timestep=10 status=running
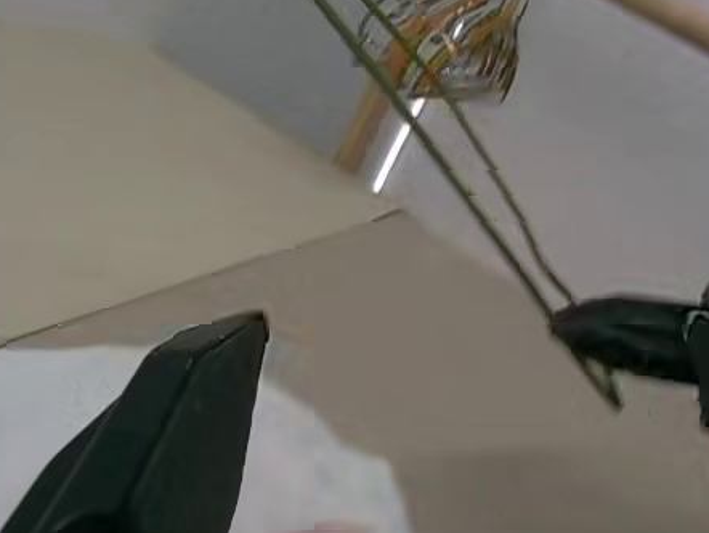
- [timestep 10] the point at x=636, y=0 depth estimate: 0.65 m
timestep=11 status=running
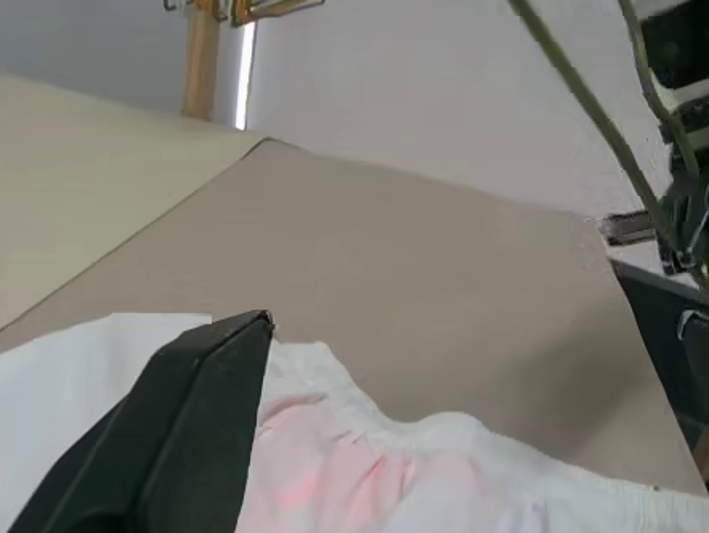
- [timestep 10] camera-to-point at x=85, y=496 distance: 0.06 m
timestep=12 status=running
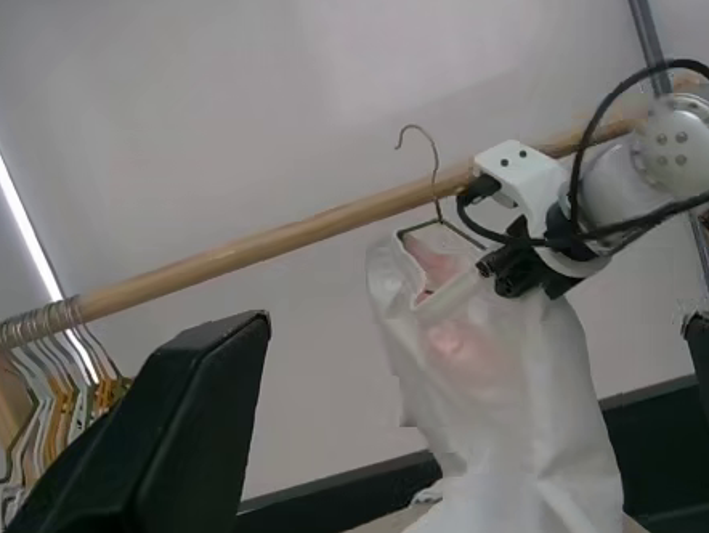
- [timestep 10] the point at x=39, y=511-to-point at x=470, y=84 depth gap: 0.66 m
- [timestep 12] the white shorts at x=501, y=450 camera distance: 0.52 m
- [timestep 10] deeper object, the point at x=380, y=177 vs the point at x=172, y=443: the point at x=380, y=177
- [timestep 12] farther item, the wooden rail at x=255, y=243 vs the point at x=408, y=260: the wooden rail at x=255, y=243
